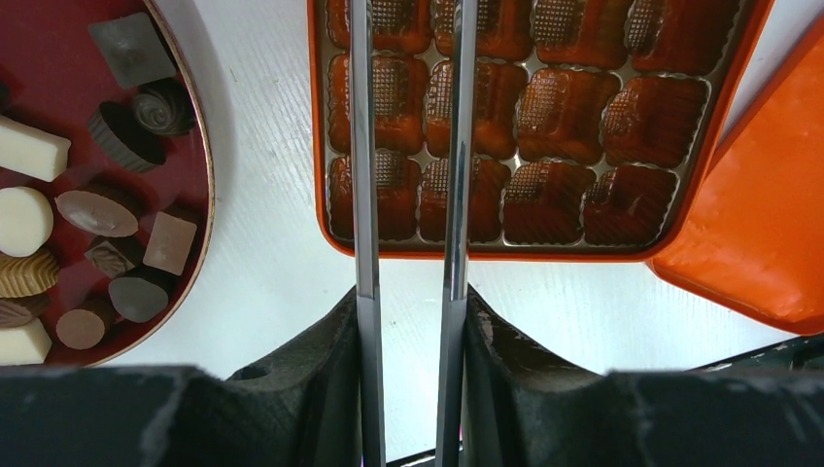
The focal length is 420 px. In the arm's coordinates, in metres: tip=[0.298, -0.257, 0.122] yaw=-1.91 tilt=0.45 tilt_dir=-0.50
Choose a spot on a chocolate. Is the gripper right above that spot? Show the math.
Chocolate: at (141, 289)
Going straight down, the gripper lands at: (404, 218)
Gap right in the picture: about -0.151 m
Gap up in the picture: about -0.049 m
Picture right, in the arm's axes = (cos(yaw), sin(yaw)) = (cos(-1.91), sin(-1.91)) = (-0.333, -0.943)
Picture up, in the arm's axes = (-sin(yaw), cos(yaw)) = (0.943, -0.333)
Move = gap right * picture right + gap up * picture up = -0.151 * (-0.333, -0.943) + (-0.049) * (0.943, -0.333) = (0.004, 0.159) m
Target = tip + move = (0.298, -0.257) + (0.004, 0.159) = (0.302, -0.098) m
Distance to move = sqrt(0.004^2 + 0.159^2) = 0.159 m
Lined up (within 0.02 m)? 0.159 >= 0.02, so no
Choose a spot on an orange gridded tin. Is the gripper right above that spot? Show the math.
Orange gridded tin: at (607, 75)
Going straight down, the gripper lands at: (404, 218)
Gap right in the picture: about 0.092 m
Gap up in the picture: about 0.065 m
Picture right, in the arm's axes = (cos(yaw), sin(yaw)) = (cos(-1.91), sin(-1.91)) = (-0.333, -0.943)
Picture up, in the arm's axes = (-sin(yaw), cos(yaw)) = (0.943, -0.333)
Move = gap right * picture right + gap up * picture up = 0.092 * (-0.333, -0.943) + 0.065 * (0.943, -0.333) = (0.031, -0.108) m
Target = tip + move = (0.298, -0.257) + (0.031, -0.108) = (0.329, -0.365) m
Distance to move = sqrt(0.031^2 + (-0.108)^2) = 0.112 m
Lined up (within 0.02 m)? 0.112 >= 0.02, so no
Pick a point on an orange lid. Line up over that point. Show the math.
Orange lid: at (742, 258)
Going straight down, the gripper lands at: (404, 218)
Gap right in the picture: about 0.240 m
Gap up in the picture: about -0.061 m
Picture right, in the arm's axes = (cos(yaw), sin(yaw)) = (cos(-1.91), sin(-1.91)) = (-0.333, -0.943)
Picture up, in the arm's axes = (-sin(yaw), cos(yaw)) = (0.943, -0.333)
Move = gap right * picture right + gap up * picture up = 0.240 * (-0.333, -0.943) + (-0.061) * (0.943, -0.333) = (-0.137, -0.206) m
Target = tip + move = (0.298, -0.257) + (-0.137, -0.206) = (0.161, -0.463) m
Distance to move = sqrt((-0.137)^2 + (-0.206)^2) = 0.247 m
Lined up already (within 0.02 m)? 0.247 >= 0.02, so no
